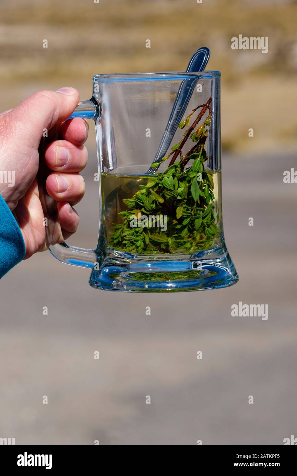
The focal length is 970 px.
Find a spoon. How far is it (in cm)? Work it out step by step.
Position in the image: (181, 102)
Edges: (151, 173), (205, 46)
Apparent span = √((205 − 151)² + (173 − 46)²) = 138 px
Real span ≈ 8.1 cm
Distance from the camera = focal length × real span / apparent span = 970 × 8.1 / 138 = 56.9 cm
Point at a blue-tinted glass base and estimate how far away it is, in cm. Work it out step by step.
Position in the image: (165, 273)
Edges: (91, 275), (235, 270)
Apparent span = √((235 − 91)² + (275 − 270)²) = 144 px
Real span ≈ 8.9 cm
Distance from the camera = focal length × real span / apparent span = 970 × 8.9 / 144 = 60.0 cm
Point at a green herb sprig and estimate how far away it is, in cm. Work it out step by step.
Position in the image: (174, 200)
Edges: (148, 253), (211, 99)
Apparent span = √((211 − 148)² + (253 − 99)²) = 166 px
Real span ≈ 9.9 cm
Distance from the camera = focal length × real span / apparent span = 970 × 9.9 / 166 = 57.8 cm
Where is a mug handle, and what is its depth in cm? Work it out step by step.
Position in the image: (52, 208)
Edges: (60, 261), (80, 101)
Apparent span = √((80 − 60)² + (261 − 101)²) = 161 px
Real span ≈ 10.7 cm
Distance from the camera = focal length × real span / apparent span = 970 × 10.7 / 161 = 64.5 cm
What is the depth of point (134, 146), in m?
0.579
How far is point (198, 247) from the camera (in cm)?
59.4
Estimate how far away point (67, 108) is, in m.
0.639
